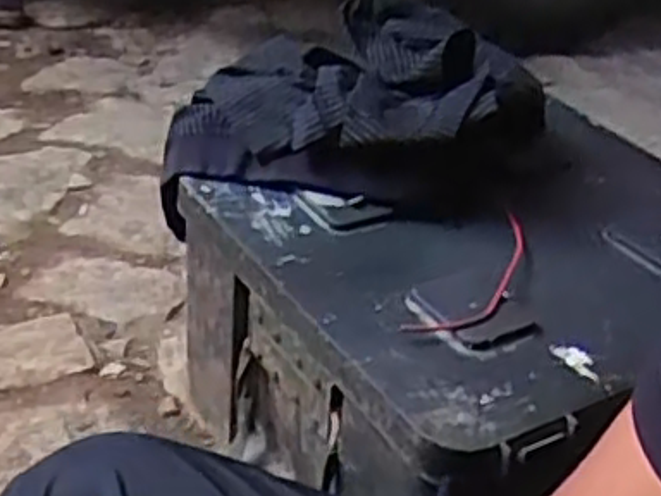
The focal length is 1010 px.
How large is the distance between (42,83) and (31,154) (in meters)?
0.243

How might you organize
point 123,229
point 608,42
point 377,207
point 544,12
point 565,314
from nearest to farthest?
point 565,314 → point 377,207 → point 123,229 → point 544,12 → point 608,42

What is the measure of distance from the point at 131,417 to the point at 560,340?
41.7 cm

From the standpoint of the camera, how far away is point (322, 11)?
155.1 cm

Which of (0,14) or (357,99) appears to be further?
(0,14)

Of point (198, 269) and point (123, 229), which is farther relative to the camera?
point (123, 229)

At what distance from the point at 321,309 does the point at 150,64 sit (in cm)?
103.3

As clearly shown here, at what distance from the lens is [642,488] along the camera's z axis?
1.172 feet

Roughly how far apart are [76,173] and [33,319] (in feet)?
1.035

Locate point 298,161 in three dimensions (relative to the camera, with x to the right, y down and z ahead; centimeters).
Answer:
(-2.3, -6.4, 74.0)

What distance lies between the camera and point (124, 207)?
1182 millimetres

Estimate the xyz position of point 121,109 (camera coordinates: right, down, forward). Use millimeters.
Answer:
(-295, -195, 1421)

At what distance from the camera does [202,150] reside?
30.23 inches

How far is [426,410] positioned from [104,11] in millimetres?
1301

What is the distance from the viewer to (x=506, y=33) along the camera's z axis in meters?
1.558

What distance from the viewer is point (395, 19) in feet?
2.785

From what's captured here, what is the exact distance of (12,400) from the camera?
0.874m

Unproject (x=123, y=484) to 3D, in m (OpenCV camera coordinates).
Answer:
(-0.090, 0.103, 0.435)

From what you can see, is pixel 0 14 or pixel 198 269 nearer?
pixel 198 269

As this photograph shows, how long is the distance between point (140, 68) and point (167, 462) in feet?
3.929

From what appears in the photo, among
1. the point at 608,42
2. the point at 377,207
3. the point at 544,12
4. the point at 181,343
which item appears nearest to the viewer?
the point at 377,207

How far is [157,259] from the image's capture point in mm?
1123

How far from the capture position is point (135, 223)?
115.1 centimetres
